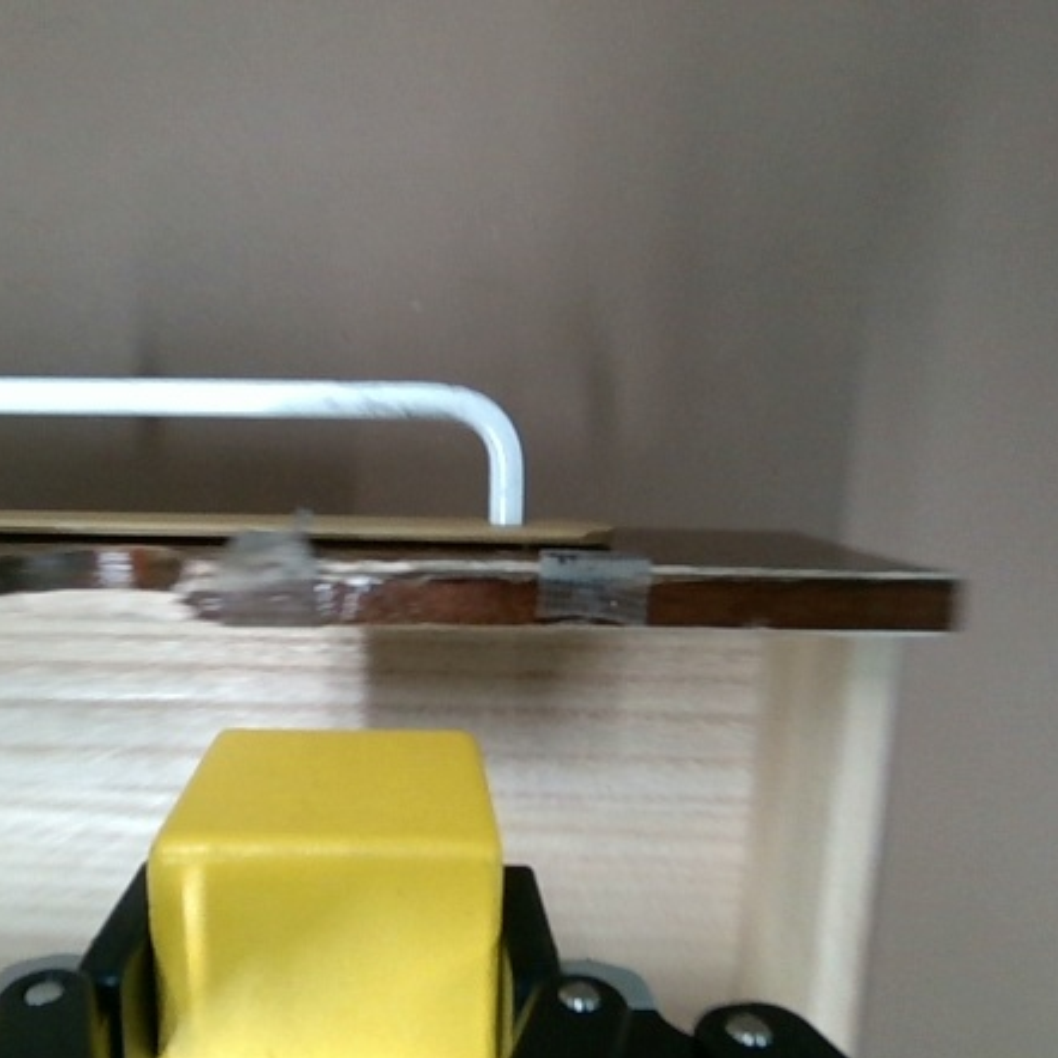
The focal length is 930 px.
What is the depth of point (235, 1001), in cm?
12.4
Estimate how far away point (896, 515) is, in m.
0.348
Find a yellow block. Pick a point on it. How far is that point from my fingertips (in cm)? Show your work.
Where the fingertips would meet: pixel (342, 915), depth ≈ 16.4 cm
Yellow block: pixel (326, 867), depth ≈ 12.1 cm
Forward = object depth - fingertip depth = 12.1 - 16.4 = -4.3 cm
Right of the fingertips ≈ 0.1 cm
Down from the fingertips ≈ -2.2 cm
Distance = √(forward² + right² + down²) = √((-4.3)² + 0.1² + (-2.2)²) = 4.8 cm
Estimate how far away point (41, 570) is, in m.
0.179
